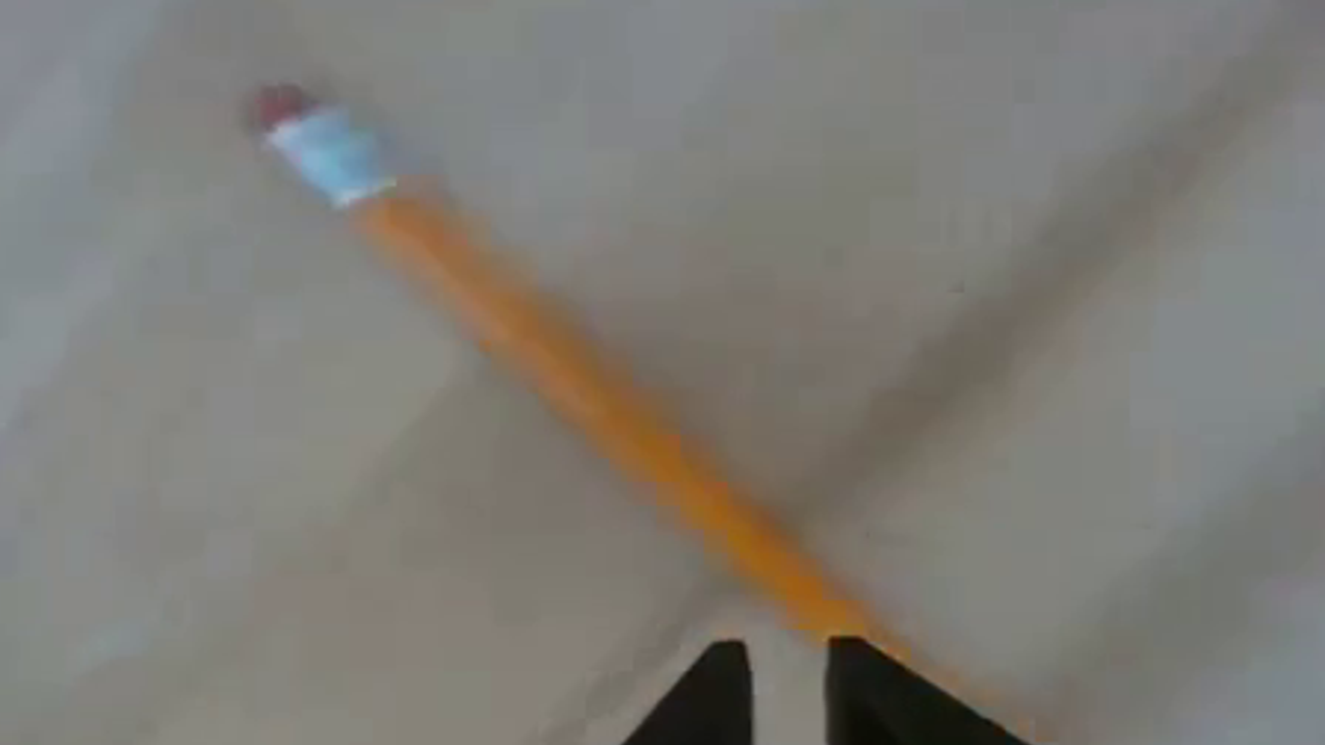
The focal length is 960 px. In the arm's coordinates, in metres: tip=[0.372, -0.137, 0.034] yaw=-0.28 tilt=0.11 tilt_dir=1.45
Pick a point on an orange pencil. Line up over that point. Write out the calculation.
Orange pencil: at (595, 406)
Where the gripper would land: (759, 565)
Error right in the image ≈ -0.026 m
Error up in the image ≈ 0.025 m
Image right, in the arm's axes = (cos(yaw), sin(yaw)) = (cos(-0.28), sin(-0.28)) = (0.961, -0.276)
Image up, in the arm's axes = (-sin(yaw), cos(yaw)) = (0.276, 0.961)
Move = error right × image right + error up × image up = -0.026 × (0.961, -0.276) + 0.025 × (0.276, 0.961) = (-0.018, 0.031) m
Target = tip + move = (0.372, -0.137) + (-0.018, 0.031) = (0.354, -0.106) m
Length of the move = √((-0.018)² + 0.031²) = 0.036 m
Already lined up (within 0.02 m)? 0.036 ≥ 0.02, so no
